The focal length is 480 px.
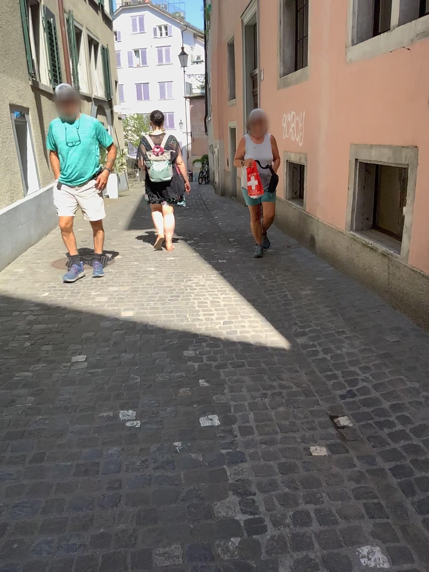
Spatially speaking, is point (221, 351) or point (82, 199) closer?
point (221, 351)

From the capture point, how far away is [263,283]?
451 centimetres

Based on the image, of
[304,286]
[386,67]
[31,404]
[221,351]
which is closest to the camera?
[31,404]

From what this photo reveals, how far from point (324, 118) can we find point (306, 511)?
3.89 meters

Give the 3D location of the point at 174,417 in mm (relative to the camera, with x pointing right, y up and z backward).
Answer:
(-207, -674, -2412)

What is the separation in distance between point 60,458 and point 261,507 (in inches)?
35.4

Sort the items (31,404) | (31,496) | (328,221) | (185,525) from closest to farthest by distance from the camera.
(185,525), (31,496), (31,404), (328,221)

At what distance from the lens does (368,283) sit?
13.1ft

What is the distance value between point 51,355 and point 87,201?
218 centimetres

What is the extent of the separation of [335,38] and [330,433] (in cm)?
376

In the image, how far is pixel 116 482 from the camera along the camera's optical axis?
76.9 inches

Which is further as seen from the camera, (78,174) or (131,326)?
(78,174)

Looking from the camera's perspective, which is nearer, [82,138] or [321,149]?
[82,138]

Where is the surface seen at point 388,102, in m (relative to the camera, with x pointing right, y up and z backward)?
(1.26, 1.32, -3.48)

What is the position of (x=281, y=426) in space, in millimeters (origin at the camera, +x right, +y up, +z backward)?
(325, -699, -2346)

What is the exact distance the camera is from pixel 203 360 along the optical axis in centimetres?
304

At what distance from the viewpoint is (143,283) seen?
4.57 metres

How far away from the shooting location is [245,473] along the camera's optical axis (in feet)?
6.63

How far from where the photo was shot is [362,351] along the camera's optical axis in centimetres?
304

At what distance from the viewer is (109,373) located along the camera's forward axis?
285 centimetres

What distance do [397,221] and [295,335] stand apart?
6.04 ft

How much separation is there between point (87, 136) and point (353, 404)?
3.47m

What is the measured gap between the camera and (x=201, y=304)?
159 inches
